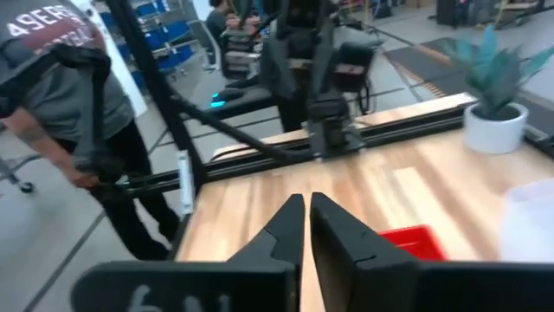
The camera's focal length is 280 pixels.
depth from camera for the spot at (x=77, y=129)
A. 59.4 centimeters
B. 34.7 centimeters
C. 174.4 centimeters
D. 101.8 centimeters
D
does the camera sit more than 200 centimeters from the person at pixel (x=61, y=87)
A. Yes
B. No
B
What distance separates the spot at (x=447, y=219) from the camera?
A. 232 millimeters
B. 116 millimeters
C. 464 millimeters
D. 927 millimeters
C
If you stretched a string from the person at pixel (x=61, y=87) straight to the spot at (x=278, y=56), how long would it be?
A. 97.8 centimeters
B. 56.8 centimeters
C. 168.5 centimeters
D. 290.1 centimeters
A
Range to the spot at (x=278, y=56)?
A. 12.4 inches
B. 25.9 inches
A
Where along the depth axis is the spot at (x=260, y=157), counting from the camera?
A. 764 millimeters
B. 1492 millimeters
A
